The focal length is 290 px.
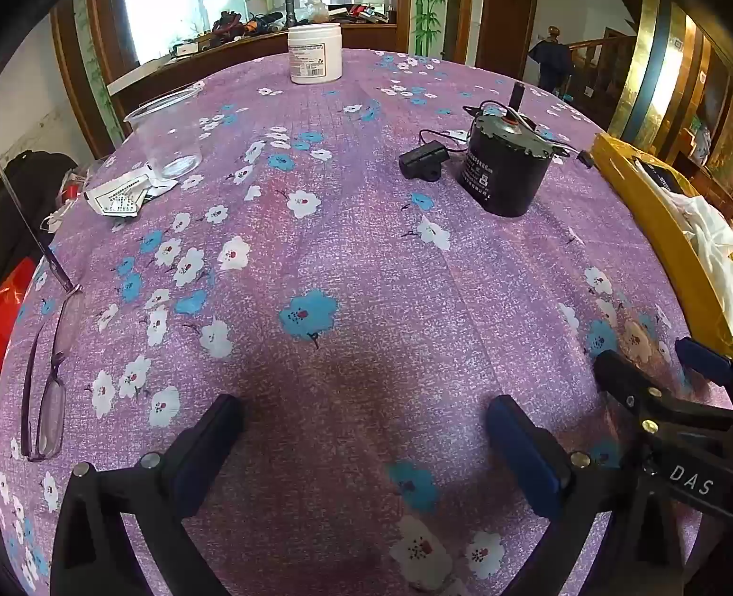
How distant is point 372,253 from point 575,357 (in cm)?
12.2

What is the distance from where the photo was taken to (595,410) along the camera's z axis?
4.03 inches

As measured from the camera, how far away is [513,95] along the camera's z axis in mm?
136

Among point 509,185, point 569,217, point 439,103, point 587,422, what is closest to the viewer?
point 587,422

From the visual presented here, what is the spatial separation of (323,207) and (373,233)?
0.040 metres

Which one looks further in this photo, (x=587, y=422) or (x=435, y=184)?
(x=435, y=184)

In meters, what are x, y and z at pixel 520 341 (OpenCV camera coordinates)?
(0.074, 0.020, 0.126)

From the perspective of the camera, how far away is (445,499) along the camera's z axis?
87 mm

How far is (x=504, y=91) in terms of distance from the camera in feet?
1.343

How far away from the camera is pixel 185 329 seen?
0.407 feet

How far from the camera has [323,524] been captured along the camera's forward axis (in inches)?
3.22

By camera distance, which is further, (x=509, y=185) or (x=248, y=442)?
(x=509, y=185)

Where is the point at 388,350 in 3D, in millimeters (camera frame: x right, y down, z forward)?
(10, 23, 124)

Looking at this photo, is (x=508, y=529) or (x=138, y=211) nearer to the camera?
(x=508, y=529)

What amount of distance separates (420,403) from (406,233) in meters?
0.096

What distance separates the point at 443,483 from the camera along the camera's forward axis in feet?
0.298

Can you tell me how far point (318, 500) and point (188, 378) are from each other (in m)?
0.079

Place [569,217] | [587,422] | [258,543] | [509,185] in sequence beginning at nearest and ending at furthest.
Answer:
[258,543] < [587,422] < [509,185] < [569,217]

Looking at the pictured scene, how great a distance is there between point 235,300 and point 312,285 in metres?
0.039

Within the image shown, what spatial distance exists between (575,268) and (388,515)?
177 millimetres

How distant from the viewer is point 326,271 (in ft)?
0.484

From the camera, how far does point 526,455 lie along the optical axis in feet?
0.228

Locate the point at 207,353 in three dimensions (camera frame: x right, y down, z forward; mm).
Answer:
(-73, 25, 118)
